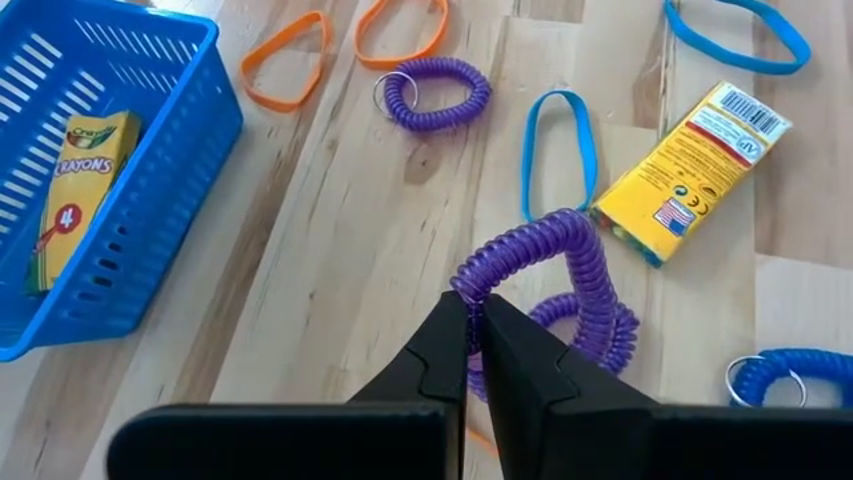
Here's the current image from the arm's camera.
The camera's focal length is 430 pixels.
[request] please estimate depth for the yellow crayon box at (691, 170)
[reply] 0.19 m
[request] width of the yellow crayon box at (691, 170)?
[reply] 0.04 m
